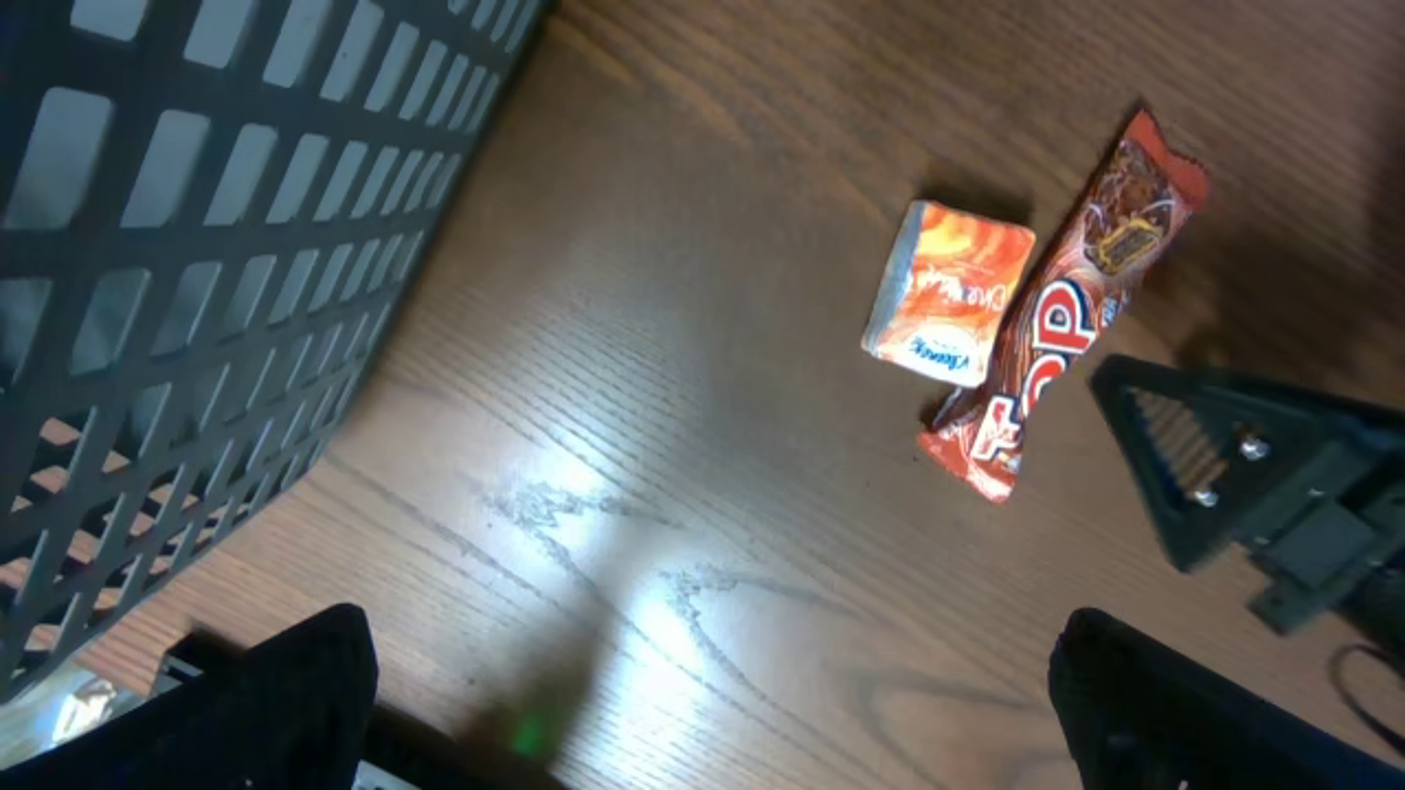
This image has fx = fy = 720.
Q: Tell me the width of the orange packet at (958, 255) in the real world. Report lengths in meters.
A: 0.055
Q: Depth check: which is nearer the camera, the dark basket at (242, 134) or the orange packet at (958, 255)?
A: dark basket
